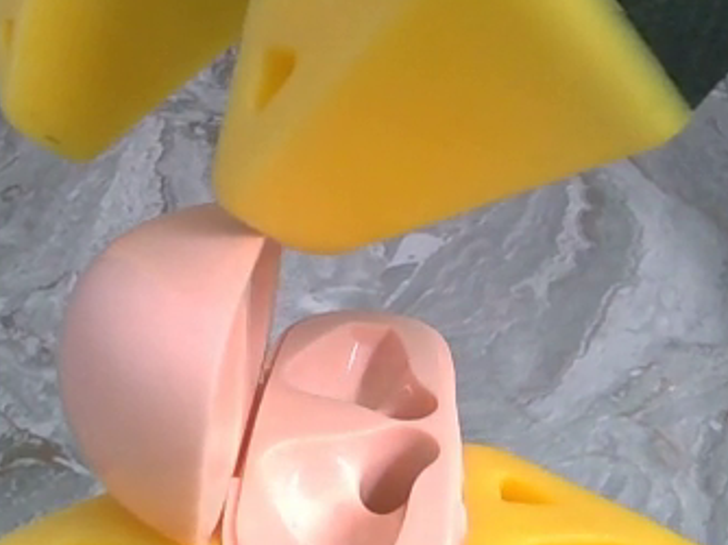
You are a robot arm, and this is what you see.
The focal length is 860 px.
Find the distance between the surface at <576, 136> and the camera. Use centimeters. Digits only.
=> 6.7
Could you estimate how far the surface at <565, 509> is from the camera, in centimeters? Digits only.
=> 7.4
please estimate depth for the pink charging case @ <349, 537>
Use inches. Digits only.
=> 2.7
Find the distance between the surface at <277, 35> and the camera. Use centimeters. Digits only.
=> 6.3
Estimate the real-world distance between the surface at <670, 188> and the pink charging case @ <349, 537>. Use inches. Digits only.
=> 19.2
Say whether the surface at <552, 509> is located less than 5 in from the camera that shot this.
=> Yes
